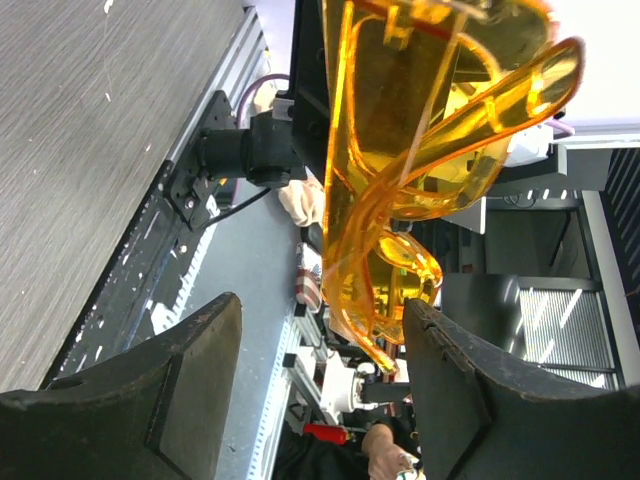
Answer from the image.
point column 218, row 36 range from camera	61 cm
viewer distance to point column 273, row 414	82 cm
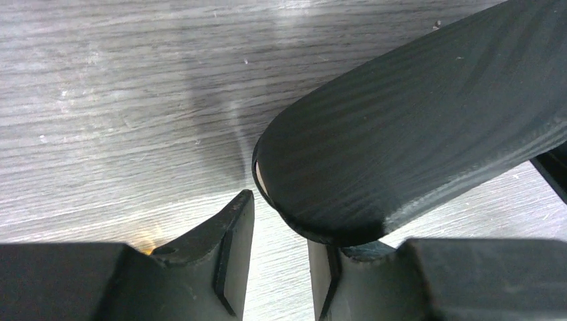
point column 367, row 29 range from camera	13 cm
viewer distance to point column 454, row 158	9 cm
